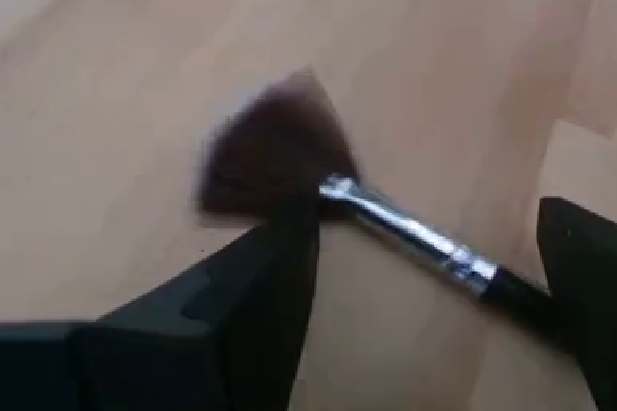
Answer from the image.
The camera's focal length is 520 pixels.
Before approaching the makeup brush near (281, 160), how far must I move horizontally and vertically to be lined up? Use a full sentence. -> The end effector points straight at the makeup brush near (281, 160) after shifting 4cm to the left and 1cm up.
